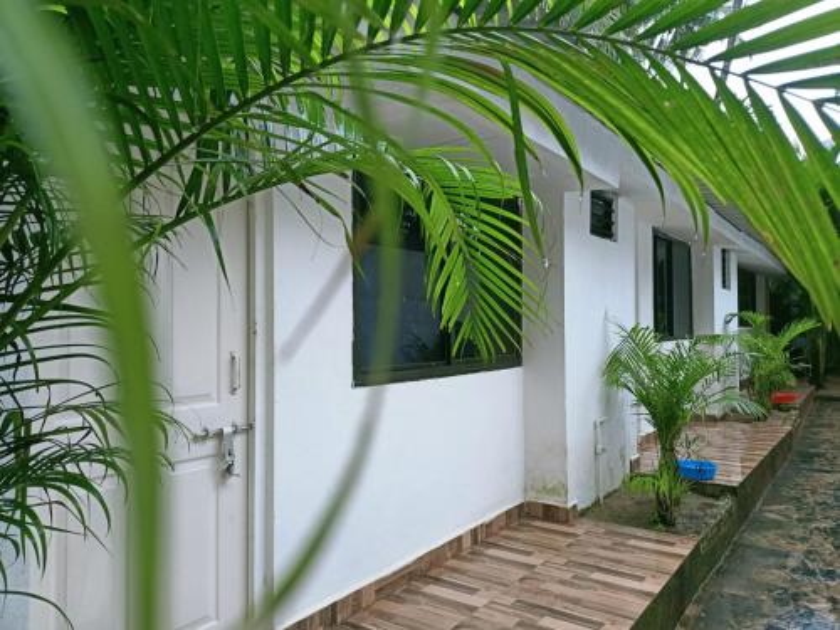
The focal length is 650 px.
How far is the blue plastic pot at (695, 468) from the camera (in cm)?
468.4
